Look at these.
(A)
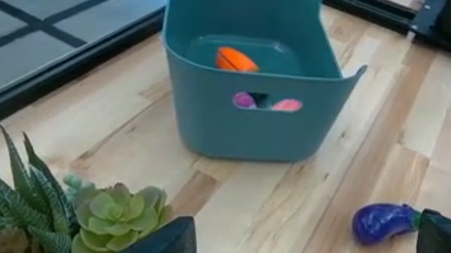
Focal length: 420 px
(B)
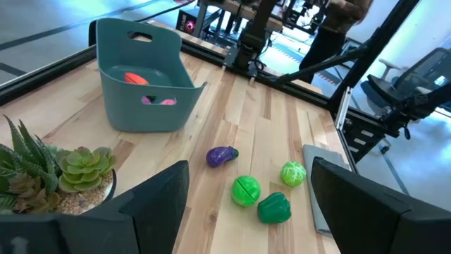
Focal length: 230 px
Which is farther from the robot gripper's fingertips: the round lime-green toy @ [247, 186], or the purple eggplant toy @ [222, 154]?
purple eggplant toy
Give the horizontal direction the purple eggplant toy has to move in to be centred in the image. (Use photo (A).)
left
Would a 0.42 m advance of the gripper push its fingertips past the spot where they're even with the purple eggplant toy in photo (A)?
Yes.
